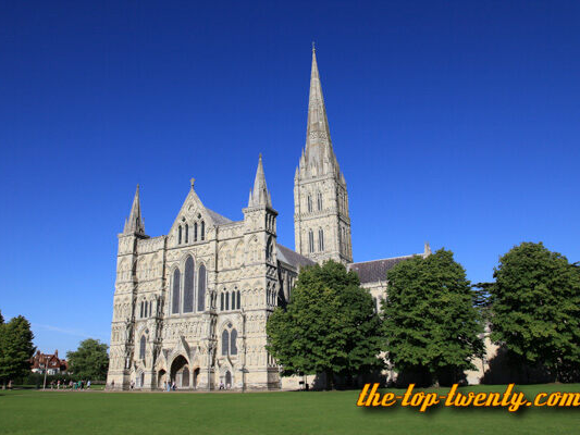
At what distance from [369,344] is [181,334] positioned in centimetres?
2415

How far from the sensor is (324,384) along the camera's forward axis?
56.6 metres

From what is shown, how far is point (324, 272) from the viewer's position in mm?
48300

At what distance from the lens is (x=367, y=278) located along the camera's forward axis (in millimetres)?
73510

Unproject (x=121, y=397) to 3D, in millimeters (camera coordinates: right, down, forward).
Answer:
(-13661, 14599, 39240)

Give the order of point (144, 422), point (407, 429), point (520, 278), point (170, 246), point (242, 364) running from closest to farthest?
point (407, 429), point (144, 422), point (520, 278), point (242, 364), point (170, 246)

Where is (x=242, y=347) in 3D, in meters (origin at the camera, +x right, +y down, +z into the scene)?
(-5.26, 14.27, 53.36)

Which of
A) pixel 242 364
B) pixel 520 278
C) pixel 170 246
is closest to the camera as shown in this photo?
pixel 520 278

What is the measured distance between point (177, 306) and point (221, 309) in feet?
22.7

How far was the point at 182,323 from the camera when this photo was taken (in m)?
58.5

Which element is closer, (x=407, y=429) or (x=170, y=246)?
(x=407, y=429)

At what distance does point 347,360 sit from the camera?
43.9m

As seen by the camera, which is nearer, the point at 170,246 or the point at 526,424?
the point at 526,424

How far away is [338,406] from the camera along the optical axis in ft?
84.7

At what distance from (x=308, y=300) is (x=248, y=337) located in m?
11.6

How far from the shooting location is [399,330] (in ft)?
134

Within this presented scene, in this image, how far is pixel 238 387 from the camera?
5185cm

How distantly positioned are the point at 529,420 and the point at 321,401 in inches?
556

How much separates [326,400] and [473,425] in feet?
49.4

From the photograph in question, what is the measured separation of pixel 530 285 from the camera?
4090cm

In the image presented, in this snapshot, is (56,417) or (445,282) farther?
(445,282)

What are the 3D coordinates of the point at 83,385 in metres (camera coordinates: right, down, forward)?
(-31.29, 25.47, 73.21)

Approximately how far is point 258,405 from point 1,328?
52.4 meters
